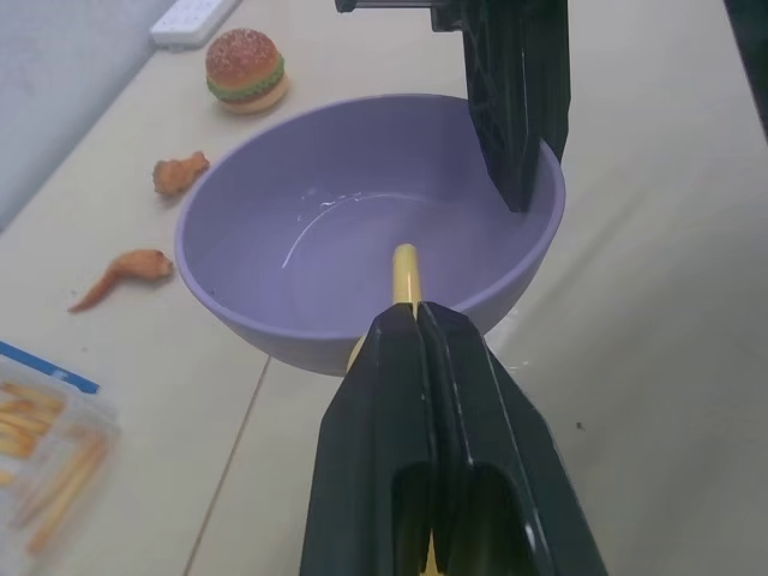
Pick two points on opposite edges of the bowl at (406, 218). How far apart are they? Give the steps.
Real size ≈ 11.4 cm
Edges: (186, 283), (562, 174)
Size in the image = √((562 - 186)² + (283 - 174)²) = 391 px
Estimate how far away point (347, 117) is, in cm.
20.1
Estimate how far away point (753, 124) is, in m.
0.391
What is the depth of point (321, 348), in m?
0.121
